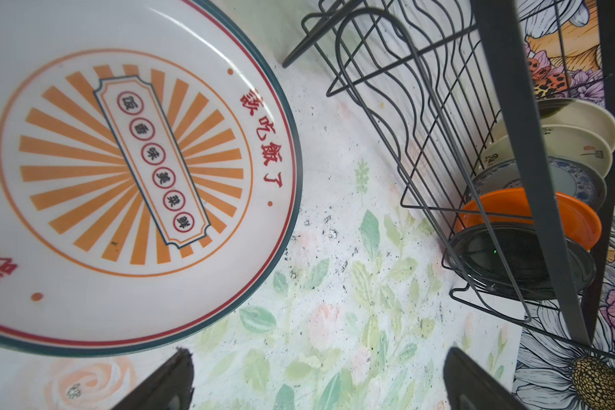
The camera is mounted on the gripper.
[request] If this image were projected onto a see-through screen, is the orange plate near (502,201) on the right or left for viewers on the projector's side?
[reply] Right.
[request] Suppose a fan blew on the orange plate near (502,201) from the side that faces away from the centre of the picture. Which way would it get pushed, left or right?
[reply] Left.
